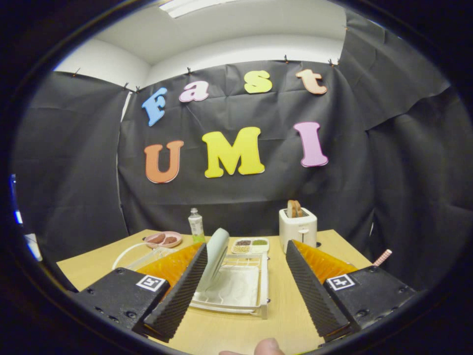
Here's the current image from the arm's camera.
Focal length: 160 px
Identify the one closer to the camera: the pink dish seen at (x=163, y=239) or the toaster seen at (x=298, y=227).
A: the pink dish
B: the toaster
B
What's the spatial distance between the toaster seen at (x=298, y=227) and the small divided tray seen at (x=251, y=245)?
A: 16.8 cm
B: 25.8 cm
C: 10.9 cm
B
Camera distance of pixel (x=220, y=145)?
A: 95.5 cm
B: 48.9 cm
A
